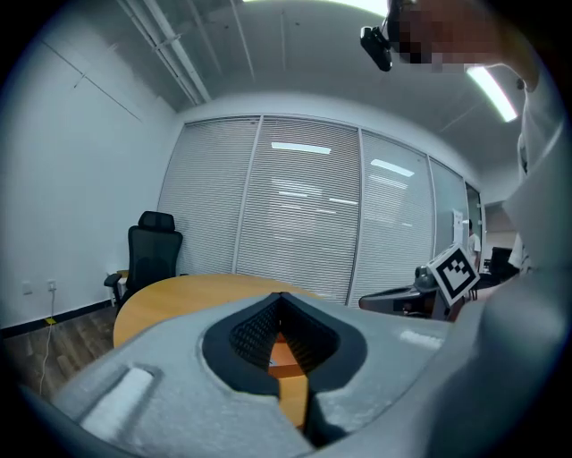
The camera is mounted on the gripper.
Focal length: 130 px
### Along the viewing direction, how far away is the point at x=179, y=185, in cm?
126.5 cm

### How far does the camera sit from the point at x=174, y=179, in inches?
50.1 in

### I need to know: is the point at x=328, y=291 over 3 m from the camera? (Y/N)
N

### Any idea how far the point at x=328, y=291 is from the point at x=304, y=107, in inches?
78.2 in

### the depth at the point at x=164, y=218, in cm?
105.6 cm

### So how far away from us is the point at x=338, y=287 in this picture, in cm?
113.8 cm

